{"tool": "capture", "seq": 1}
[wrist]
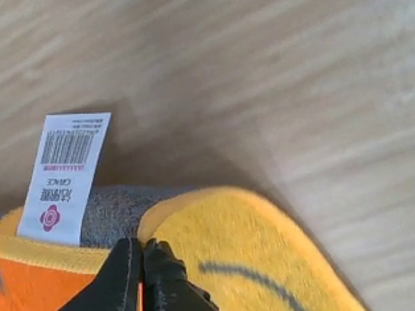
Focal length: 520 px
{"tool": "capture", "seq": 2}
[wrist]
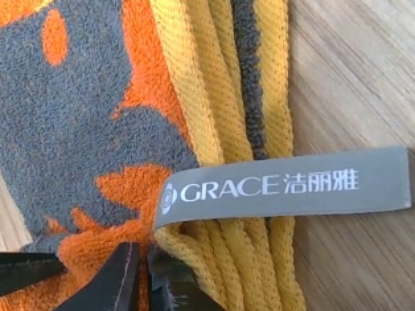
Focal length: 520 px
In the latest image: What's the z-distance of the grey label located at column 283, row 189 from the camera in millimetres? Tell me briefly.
109 mm, roughly.

